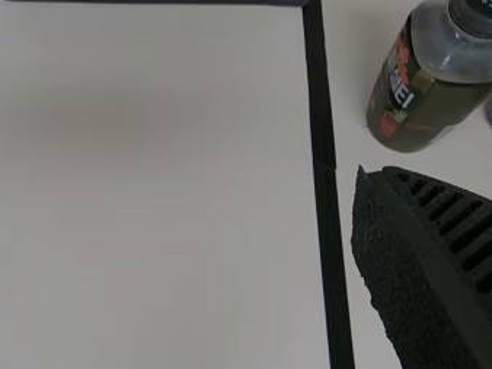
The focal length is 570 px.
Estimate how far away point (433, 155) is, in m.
0.48
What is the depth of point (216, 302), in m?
0.43
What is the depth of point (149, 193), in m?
0.46
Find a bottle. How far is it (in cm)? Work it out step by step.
Position in the image: (449, 60)
Edge pixels: (406, 20), (484, 99)
Size in the image = √((484 - 406)² + (99 - 20)²) = 111 px
True size ≈ 7.6 cm
Depth = focal length · true size / size in the image = 570 · 7.6 / 111 = 39.0 cm
